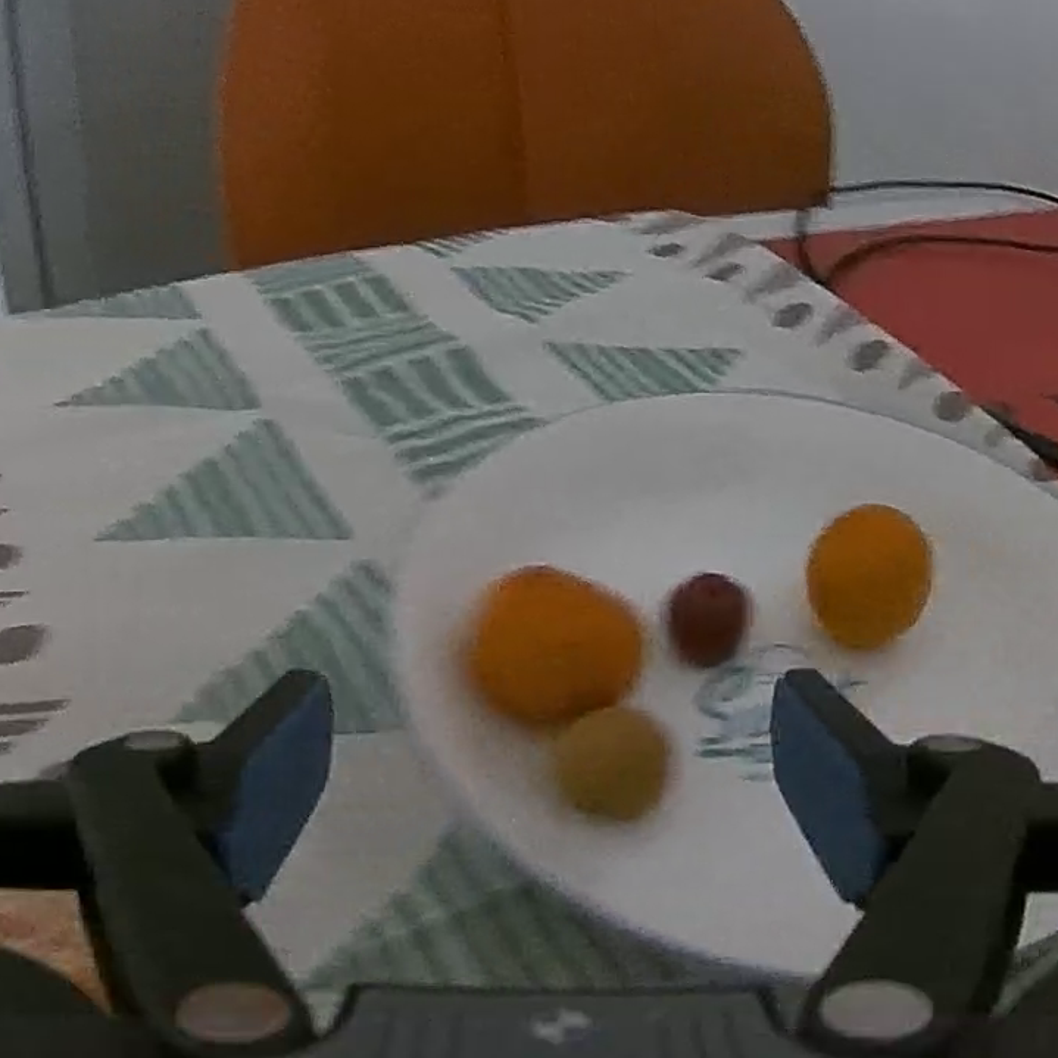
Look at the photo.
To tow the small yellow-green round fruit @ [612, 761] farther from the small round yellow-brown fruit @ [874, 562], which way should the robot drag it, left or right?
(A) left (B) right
(A)
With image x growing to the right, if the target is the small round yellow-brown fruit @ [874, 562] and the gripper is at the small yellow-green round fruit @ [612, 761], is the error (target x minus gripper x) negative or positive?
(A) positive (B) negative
(A)
